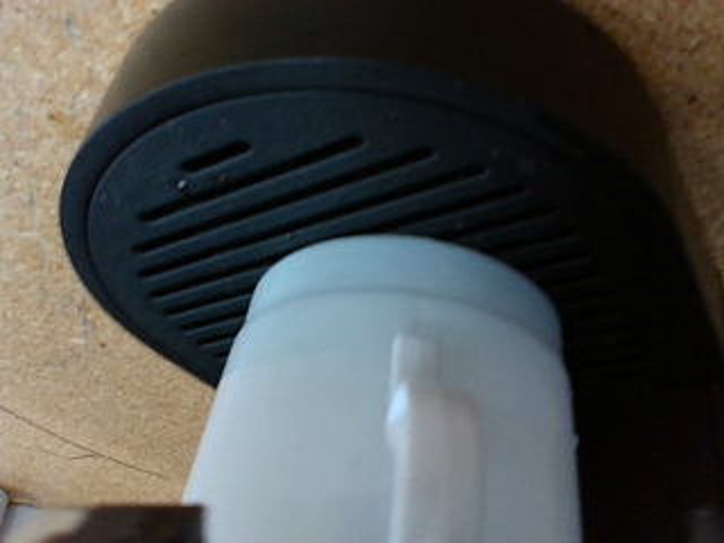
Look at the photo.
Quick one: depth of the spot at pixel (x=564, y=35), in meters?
approximately 0.106 metres
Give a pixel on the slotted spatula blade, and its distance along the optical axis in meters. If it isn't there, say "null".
null
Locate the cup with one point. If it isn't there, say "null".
(x=340, y=385)
